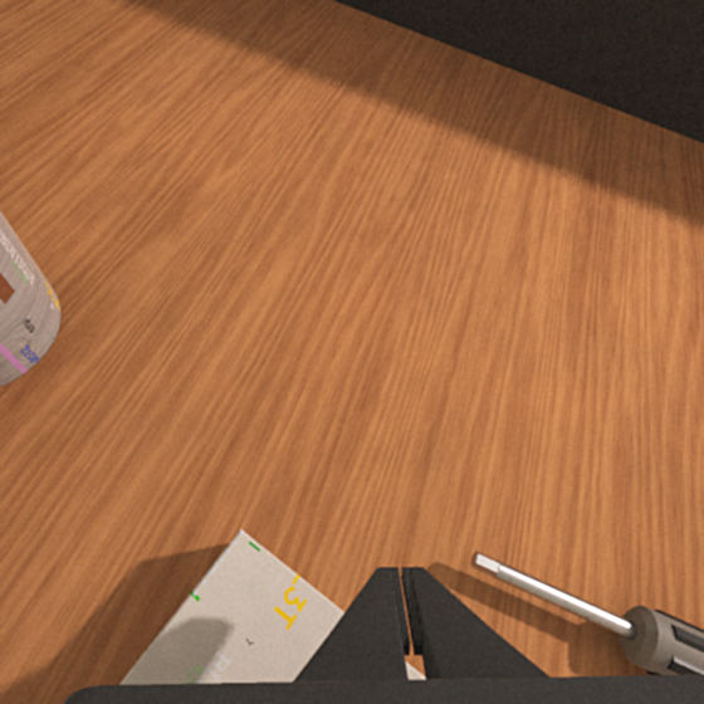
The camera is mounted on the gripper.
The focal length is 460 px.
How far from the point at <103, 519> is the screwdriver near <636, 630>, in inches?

8.8 inches

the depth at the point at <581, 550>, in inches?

8.5 inches

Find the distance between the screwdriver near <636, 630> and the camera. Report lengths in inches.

7.4 inches

